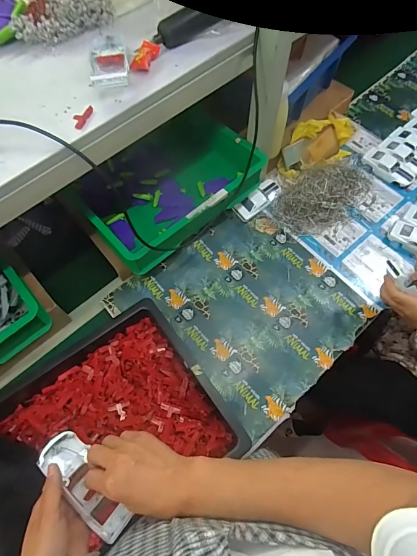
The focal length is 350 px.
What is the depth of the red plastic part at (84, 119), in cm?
48.1
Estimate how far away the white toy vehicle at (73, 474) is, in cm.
43.1
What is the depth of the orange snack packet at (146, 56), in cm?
51.3
